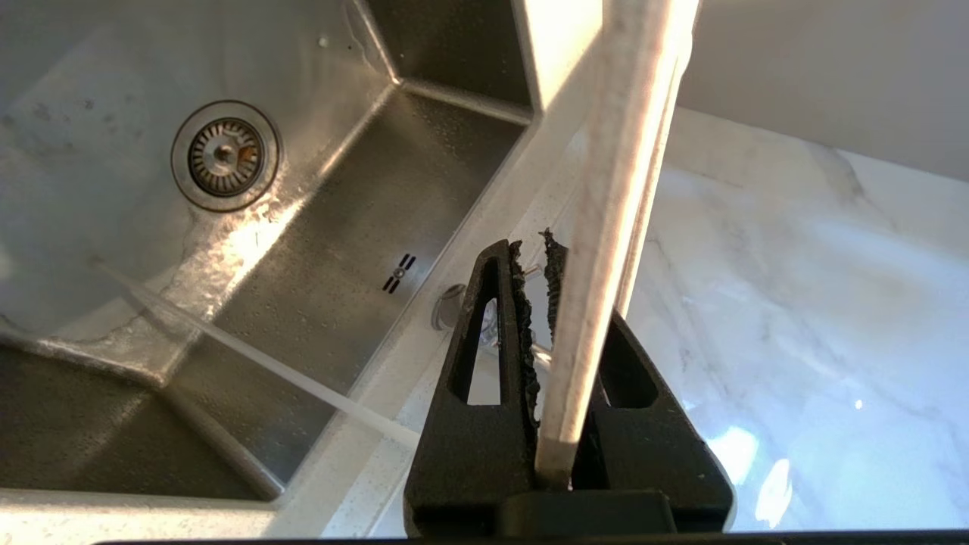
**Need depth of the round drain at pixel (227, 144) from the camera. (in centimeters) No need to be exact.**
50

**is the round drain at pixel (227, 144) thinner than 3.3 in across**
no

